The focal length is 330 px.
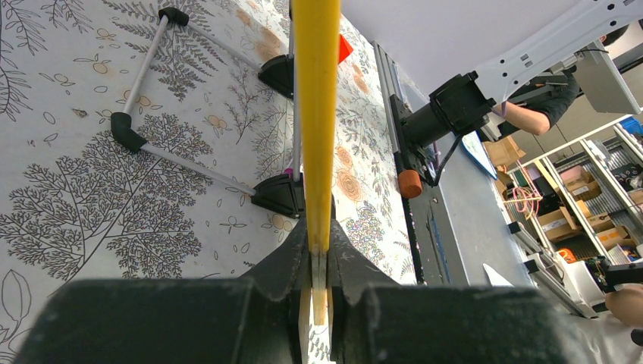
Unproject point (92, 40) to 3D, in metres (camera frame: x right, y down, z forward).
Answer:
(-0.152, -0.096, 0.212)

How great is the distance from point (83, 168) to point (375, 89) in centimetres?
51.6

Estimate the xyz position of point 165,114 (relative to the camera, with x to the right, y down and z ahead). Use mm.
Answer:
(-111, -50, 227)

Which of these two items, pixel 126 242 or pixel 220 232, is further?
pixel 220 232

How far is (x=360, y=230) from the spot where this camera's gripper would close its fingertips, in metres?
0.193

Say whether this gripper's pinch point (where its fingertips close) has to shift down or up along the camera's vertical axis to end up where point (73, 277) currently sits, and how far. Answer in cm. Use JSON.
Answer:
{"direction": "down", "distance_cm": 2.3}

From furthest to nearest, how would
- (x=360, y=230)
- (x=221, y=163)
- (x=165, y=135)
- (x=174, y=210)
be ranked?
(x=360, y=230), (x=221, y=163), (x=165, y=135), (x=174, y=210)

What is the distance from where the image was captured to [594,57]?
925 millimetres

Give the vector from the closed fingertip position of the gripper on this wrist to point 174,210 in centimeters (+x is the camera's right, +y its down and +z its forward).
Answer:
(-8.8, -0.4, 4.8)

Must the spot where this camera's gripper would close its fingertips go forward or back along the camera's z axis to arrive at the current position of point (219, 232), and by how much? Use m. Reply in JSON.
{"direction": "forward", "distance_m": 0.063}

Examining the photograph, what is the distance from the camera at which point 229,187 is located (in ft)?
0.778

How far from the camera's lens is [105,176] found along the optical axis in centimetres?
17.7

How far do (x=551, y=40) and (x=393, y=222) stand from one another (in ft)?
0.996

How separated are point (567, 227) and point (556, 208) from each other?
0.824 ft

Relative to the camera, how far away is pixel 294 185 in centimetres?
26.0

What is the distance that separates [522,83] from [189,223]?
45.7 centimetres

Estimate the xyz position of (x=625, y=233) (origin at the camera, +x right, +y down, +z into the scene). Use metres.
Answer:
(2.967, 0.467, 3.158)

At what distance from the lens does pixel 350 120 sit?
17.77 inches

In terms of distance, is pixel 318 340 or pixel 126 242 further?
pixel 318 340

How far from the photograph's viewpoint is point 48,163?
0.160 m

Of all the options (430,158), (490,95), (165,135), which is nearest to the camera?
(165,135)

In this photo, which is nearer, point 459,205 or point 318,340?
point 318,340

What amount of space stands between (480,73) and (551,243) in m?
3.884

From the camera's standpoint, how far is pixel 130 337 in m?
0.030

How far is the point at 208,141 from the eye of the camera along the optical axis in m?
0.244

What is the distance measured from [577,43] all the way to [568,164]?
13.766ft

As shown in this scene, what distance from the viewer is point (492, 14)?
732mm
